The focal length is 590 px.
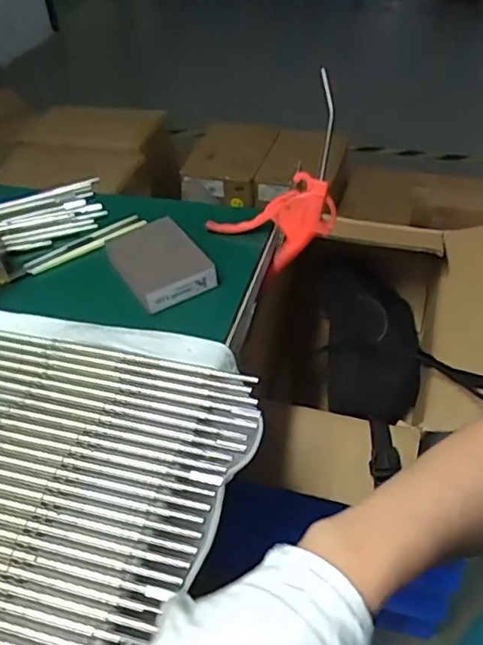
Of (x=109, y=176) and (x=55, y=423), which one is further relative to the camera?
(x=109, y=176)

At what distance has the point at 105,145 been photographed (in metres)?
1.399

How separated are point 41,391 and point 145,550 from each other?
0.550ft

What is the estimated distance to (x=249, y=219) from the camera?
0.604 m

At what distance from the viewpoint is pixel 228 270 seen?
60.4 centimetres

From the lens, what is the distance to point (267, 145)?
133.2cm

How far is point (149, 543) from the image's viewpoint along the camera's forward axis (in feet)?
1.189

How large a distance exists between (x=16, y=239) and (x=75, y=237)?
60 mm

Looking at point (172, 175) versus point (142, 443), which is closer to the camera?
point (142, 443)

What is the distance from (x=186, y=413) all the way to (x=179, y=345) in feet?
0.232

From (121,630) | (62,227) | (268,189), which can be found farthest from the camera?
(268,189)

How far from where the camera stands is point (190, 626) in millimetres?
264

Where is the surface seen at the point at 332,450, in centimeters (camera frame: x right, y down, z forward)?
(10.7, 14.9, 68.3)

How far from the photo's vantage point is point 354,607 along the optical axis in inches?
10.46

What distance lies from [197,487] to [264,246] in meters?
0.278

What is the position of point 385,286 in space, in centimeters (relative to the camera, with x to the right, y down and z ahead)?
(20.6, -5.0, 84.6)

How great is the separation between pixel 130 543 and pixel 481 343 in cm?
45.9

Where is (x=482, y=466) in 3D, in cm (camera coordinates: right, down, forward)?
(13.8, 8.2, 33.1)

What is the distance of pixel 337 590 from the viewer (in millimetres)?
270

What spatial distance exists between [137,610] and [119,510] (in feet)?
0.225

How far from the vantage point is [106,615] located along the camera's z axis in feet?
1.089

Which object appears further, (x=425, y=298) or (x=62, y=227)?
(x=425, y=298)

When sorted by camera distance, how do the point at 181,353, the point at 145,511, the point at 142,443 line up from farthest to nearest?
the point at 181,353, the point at 142,443, the point at 145,511
